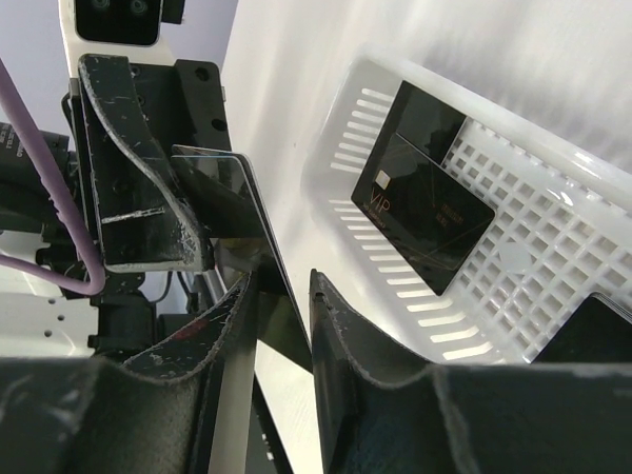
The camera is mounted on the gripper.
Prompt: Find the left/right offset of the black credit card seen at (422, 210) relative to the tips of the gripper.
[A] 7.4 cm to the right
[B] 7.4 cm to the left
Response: [A]

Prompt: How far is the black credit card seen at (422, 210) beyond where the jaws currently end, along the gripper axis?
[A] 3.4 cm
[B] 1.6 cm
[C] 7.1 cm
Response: [C]

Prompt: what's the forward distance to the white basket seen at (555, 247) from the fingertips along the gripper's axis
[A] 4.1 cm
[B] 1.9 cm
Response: [B]

